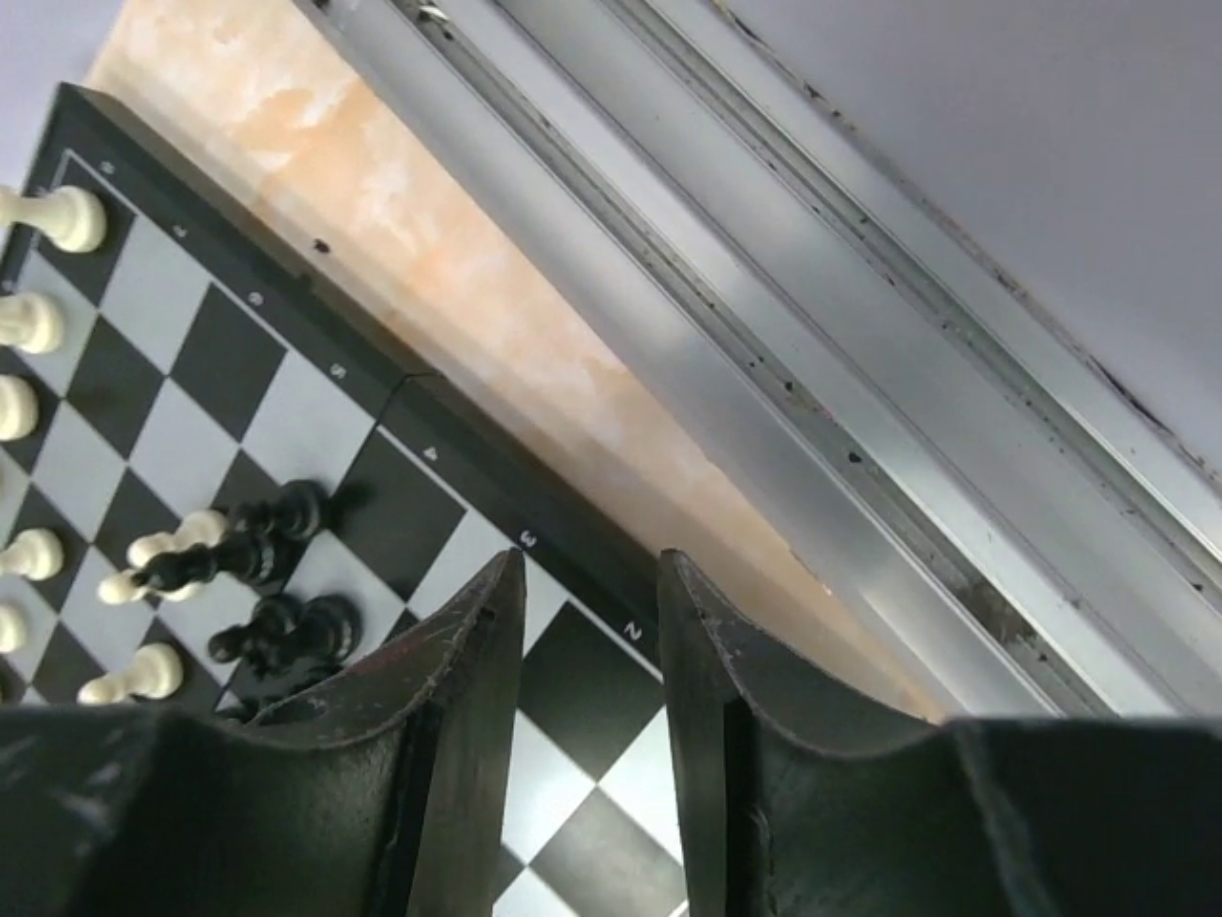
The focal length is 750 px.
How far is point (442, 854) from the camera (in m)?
0.070
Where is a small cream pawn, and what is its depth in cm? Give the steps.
Pixel: (35, 553)
Edges: (31, 530), (31, 579)
Apparent span = 579 - 530 = 49 px
Physical span ≈ 1.5 cm
Distance = focal length × physical span / apparent span = 750 × 1.5 / 49 = 23.0 cm
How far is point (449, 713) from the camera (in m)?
0.074
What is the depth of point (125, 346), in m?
0.209
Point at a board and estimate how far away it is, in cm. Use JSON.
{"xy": [214, 377], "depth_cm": 19.9}
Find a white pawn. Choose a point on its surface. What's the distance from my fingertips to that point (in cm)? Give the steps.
Where the fingertips would meet: pixel (592, 566), depth ≈ 14.9 cm
White pawn: pixel (65, 214), depth ≈ 20.2 cm
Ahead = object depth - fingertip depth = 20.2 - 14.9 = 5.3 cm
Right of the fingertips ≈ -14.5 cm
Down from the fingertips ≈ -8.8 cm
Total distance = √(ahead² + right² + down²) = √(5.3² + (-14.5)² + (-8.8)²) = 17.8 cm
